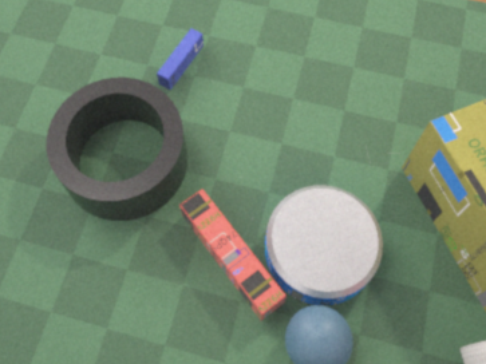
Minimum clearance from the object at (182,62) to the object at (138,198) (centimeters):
2.3
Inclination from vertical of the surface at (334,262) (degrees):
90
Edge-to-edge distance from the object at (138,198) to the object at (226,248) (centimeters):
1.7
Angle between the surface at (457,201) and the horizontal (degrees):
90
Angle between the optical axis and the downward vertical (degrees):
21
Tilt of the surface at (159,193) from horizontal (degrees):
90
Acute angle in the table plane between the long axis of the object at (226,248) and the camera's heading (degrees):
38
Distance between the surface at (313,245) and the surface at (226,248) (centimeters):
6.4
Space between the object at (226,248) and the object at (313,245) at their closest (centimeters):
0.5
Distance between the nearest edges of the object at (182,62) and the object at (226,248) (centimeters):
10.7
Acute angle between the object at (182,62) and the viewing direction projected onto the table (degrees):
30
